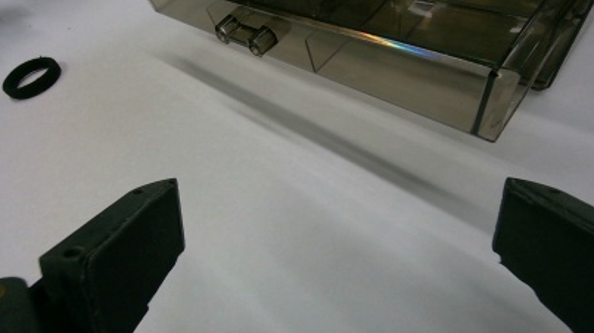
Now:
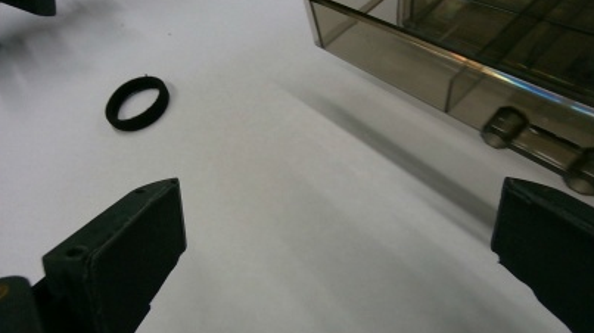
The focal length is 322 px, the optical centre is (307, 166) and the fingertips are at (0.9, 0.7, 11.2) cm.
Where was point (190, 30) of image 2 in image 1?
[87, 23]
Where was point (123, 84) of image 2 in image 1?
[18, 66]
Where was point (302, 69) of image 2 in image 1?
[166, 39]
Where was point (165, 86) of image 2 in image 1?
[57, 64]
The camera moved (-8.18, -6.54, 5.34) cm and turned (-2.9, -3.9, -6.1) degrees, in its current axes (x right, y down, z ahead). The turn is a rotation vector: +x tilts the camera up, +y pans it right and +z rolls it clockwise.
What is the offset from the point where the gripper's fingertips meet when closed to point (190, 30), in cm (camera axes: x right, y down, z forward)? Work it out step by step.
Match in image 1: (87, 23)
Lens distortion: small
Corrected for the turn = (87, 23) rotated by (2.9, 3.9, 6.1) degrees = (129, -12)
Shift in x = 129 - 190 = -61 px
Pixels from centre = 129 - 307 = -178 px
Depth = (focal length * move right - pixels from centre * move ahead) / shift = (322 * (-8.18) - (-178) * 5.34) / (-61) = (-2633.96 - (-950.52)) / (-61) = -1683.44 / (-61) = 27.6 cm
Right of the camera = (x - centre x) * depth / focal length = (190 - 307) * 27.6 / 322 = -10.0 cm
Down from the camera = (y - centre y) * depth / focal length = (30 - 166) * 27.6 / 322 = -11.7 cm
Offset = (right, down, depth) - fingertips = (-10.0, -11.7, 27.6) - (0.9, 0.7, 11.2) = (-10.9, -12.4, 16.4) cm
Would the fingertips close on that exact spot? no
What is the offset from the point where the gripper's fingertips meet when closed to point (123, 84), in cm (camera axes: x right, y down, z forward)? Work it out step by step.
Match in image 1: (18, 66)
Lens distortion: small
Corrected for the turn = (18, 66) rotated by (2.9, 3.9, 6.1) degrees = (63, 26)
Shift in x = 63 - 123 = -60 px
Pixels from centre = 63 - 307 = -244 px
Depth = (focal length * move right - pixels from centre * move ahead) / shift = (322 * (-8.18) - (-244) * 5.34) / (-60) = (-2633.96 - (-1302.96)) / (-60) = -1331 / (-60) = 22.2 cm
Right of the camera: about -12.9 cm
Down from the camera: about -5.7 cm
Offset = (right, down, depth) - fingertips = (-12.9, -5.7, 22.2) - (0.9, 0.7, 11.2) = (-13.8, -6.4, 11.0) cm
Would the fingertips close on that exact spot? no
